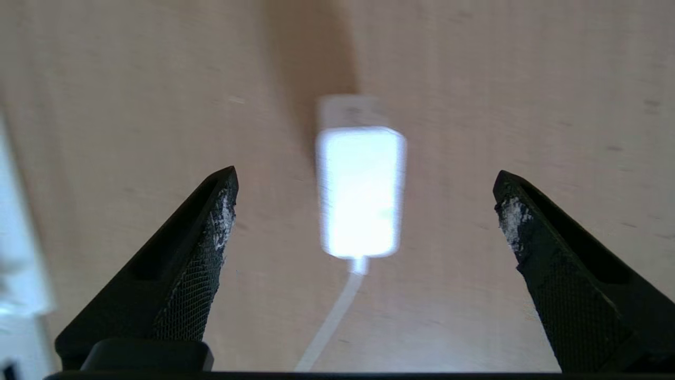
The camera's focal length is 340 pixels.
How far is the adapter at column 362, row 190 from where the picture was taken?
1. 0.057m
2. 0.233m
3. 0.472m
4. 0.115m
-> 4
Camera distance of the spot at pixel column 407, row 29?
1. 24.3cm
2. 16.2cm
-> 2
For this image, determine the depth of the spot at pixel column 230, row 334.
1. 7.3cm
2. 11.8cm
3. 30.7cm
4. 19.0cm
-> 4
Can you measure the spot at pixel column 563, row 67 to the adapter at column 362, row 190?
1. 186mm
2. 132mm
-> 2
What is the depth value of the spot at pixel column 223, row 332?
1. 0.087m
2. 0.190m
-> 2
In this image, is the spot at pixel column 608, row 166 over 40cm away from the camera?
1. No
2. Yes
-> 1
